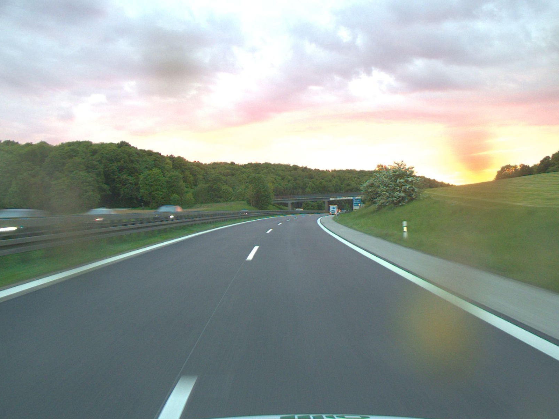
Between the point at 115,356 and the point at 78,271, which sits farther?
the point at 78,271

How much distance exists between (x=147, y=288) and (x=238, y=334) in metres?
4.23

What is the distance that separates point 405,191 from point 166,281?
47.9 metres

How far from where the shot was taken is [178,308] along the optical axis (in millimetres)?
8586

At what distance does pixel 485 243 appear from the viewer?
58.1 feet

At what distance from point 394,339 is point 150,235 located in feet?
68.6

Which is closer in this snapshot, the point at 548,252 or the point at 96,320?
the point at 96,320

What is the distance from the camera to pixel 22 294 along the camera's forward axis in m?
9.63

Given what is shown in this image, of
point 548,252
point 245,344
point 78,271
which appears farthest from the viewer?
point 548,252

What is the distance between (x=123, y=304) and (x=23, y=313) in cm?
139

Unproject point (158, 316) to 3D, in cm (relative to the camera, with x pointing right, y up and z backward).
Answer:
(-169, -143, -792)

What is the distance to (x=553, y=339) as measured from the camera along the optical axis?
6.55 m

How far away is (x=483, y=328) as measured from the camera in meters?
7.17

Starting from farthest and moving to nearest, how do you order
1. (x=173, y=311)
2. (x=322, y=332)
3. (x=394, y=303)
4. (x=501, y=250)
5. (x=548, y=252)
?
(x=501, y=250), (x=548, y=252), (x=394, y=303), (x=173, y=311), (x=322, y=332)

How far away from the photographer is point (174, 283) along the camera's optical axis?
11148 millimetres

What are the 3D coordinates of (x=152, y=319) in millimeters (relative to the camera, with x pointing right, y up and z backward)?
(-1711, -1414, -7665)

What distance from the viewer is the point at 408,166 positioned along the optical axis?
56893mm

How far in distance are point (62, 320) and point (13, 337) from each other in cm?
97

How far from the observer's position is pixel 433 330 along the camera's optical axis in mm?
7065

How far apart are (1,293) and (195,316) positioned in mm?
4027

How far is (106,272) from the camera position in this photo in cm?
1282

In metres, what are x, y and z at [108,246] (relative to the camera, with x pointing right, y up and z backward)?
(-5.56, -1.16, -18.57)

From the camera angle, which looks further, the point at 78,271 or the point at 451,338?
the point at 78,271
